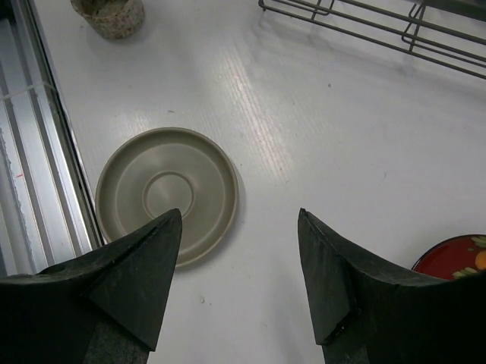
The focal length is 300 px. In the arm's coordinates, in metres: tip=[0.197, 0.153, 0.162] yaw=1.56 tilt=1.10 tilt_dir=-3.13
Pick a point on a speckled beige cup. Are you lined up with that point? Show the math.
Speckled beige cup: pixel (122, 23)
Going straight down, the gripper lands at: (250, 232)
Offset right in the picture ≈ -0.147 m
Offset up in the picture ≈ 0.232 m
Picture right, in the arm's axes = (cos(yaw), sin(yaw)) = (cos(1.56), sin(1.56)) = (0.011, 1.000)
Picture up, in the arm's axes = (-sin(yaw), cos(yaw)) = (-1.000, 0.011)
Move = offset right * picture right + offset up * picture up = -0.147 * (0.011, 1.000) + 0.232 * (-1.000, 0.011) = (-0.234, -0.144) m
Goal = tip + move = (0.197, 0.153) + (-0.234, -0.144) = (-0.037, 0.009) m
Length of the move = sqrt((-0.234)^2 + (-0.144)^2) = 0.275 m
Lined up (within 0.02 m)? 0.275 >= 0.02, so no
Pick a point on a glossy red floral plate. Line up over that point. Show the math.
Glossy red floral plate: pixel (456, 258)
Going straight down, the gripper lands at: (250, 232)
Offset right in the picture ≈ 0.196 m
Offset up in the picture ≈ -0.024 m
Picture right, in the arm's axes = (cos(yaw), sin(yaw)) = (cos(1.56), sin(1.56)) = (0.011, 1.000)
Picture up, in the arm's axes = (-sin(yaw), cos(yaw)) = (-1.000, 0.011)
Move = offset right * picture right + offset up * picture up = 0.196 * (0.011, 1.000) + (-0.024) * (-1.000, 0.011) = (0.026, 0.196) m
Goal = tip + move = (0.197, 0.153) + (0.026, 0.196) = (0.223, 0.349) m
Length of the move = sqrt(0.026^2 + 0.196^2) = 0.198 m
Lined up already (within 0.02 m)? 0.198 >= 0.02, so no
